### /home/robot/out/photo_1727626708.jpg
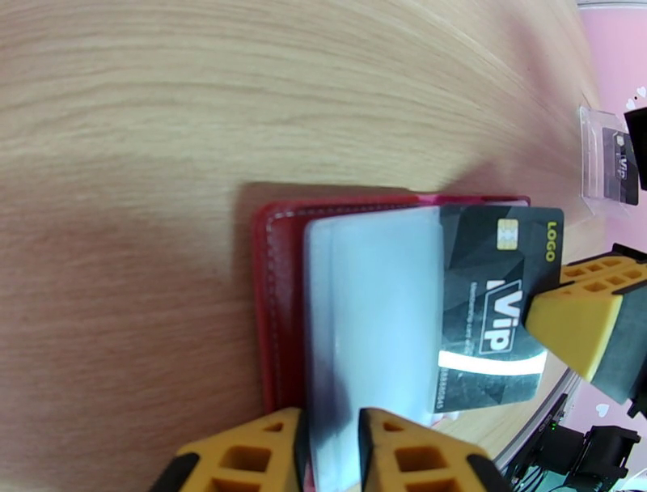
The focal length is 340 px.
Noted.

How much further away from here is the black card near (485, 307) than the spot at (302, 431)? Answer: about 1.2 in
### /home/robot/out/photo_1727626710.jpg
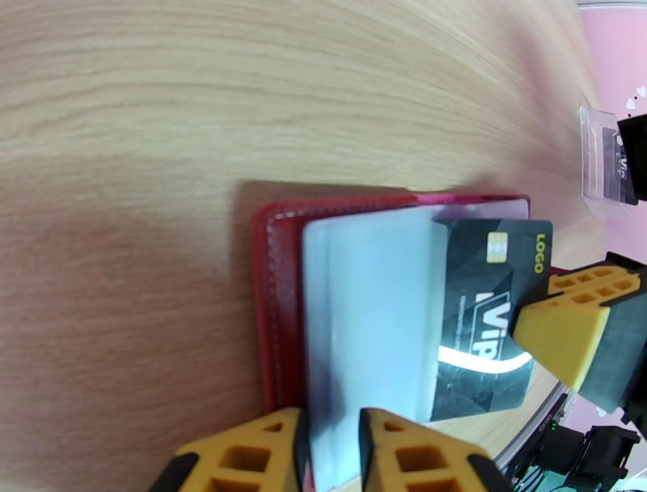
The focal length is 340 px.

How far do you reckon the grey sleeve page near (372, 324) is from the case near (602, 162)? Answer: about 13.3 in
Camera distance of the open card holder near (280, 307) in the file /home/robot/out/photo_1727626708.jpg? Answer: about 3.2 in
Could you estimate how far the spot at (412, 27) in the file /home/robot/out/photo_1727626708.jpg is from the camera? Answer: about 4.0 in
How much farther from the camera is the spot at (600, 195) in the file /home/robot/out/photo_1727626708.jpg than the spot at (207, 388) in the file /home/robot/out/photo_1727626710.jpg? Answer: 7.0 in
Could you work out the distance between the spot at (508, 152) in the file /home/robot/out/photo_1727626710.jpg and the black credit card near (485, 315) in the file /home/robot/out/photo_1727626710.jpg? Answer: about 3.5 in
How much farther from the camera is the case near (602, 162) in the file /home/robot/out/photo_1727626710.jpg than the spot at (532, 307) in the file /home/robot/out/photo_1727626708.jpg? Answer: 5.5 in
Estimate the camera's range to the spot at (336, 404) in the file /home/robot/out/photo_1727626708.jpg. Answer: about 3.6 in
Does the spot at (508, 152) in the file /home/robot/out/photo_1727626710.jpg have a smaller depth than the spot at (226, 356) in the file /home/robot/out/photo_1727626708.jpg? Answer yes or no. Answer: no
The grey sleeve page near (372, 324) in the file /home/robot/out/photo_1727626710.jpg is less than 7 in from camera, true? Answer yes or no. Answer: yes
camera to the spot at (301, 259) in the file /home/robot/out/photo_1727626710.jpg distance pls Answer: about 3.2 in
